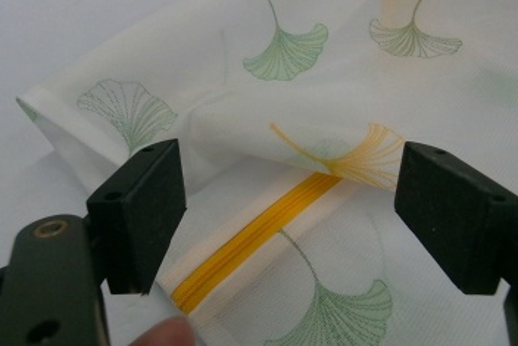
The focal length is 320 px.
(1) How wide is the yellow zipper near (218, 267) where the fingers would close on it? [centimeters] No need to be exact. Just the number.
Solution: 1
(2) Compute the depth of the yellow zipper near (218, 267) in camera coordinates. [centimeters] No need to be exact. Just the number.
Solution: 14
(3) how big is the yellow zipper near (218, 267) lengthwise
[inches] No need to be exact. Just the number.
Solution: 4
